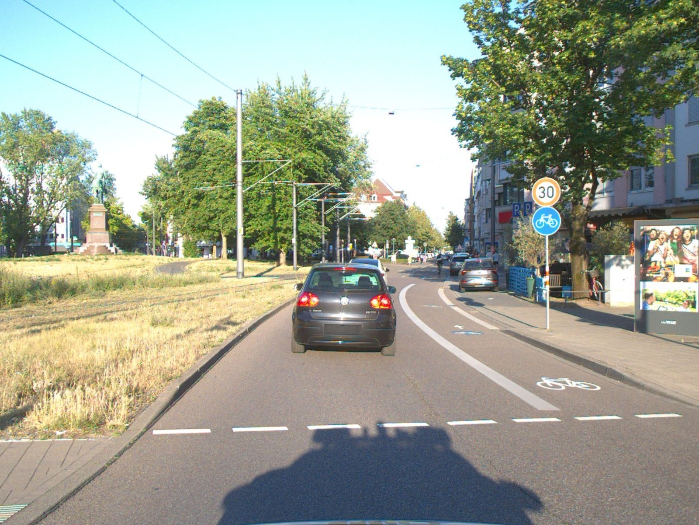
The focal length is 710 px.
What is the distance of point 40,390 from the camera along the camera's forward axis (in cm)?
755

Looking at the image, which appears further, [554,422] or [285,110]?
[285,110]

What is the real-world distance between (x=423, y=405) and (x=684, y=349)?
22.3 feet

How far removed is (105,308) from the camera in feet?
68.6

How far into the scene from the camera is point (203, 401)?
25.1ft

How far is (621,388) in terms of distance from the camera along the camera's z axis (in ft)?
29.6

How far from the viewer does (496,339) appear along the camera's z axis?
48.1ft

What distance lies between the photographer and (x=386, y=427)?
6725 millimetres

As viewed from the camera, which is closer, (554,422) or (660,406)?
(554,422)

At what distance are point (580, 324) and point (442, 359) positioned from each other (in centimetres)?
705

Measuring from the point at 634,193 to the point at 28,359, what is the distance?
34699mm

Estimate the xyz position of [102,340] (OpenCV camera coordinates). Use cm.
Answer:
(-413, 123, 1180)

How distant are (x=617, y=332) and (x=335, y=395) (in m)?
8.88

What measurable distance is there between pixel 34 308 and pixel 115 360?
12144 mm

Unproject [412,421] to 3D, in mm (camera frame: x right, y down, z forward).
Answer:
(630, 1518, 7072)

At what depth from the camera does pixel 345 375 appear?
31.8ft

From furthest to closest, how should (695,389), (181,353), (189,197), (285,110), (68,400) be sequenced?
(189,197) > (285,110) > (181,353) > (695,389) > (68,400)

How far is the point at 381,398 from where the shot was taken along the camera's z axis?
816cm

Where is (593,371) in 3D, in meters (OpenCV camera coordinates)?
(3.64, 1.54, 10.53)

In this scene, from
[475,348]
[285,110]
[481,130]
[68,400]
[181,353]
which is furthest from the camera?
[285,110]

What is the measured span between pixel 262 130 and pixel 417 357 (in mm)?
51051

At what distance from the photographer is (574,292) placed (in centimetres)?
2481

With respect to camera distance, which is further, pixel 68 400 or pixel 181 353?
pixel 181 353
